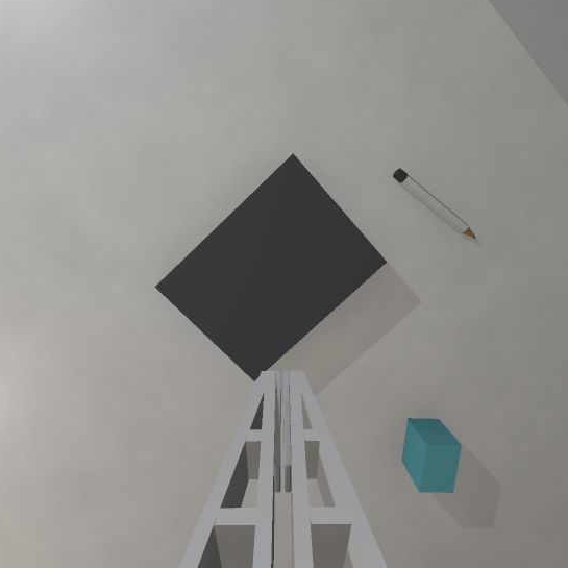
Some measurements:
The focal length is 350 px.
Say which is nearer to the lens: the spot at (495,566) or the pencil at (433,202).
The pencil at (433,202)
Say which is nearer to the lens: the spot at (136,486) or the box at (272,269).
The box at (272,269)
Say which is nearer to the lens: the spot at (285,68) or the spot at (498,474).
The spot at (285,68)
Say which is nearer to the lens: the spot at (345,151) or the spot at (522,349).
The spot at (345,151)
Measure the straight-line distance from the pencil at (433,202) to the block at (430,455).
25.0 centimeters
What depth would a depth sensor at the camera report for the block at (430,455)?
35.0 centimeters
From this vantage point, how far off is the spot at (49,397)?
36.6 centimeters
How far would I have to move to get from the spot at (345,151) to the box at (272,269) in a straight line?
13.3 centimeters
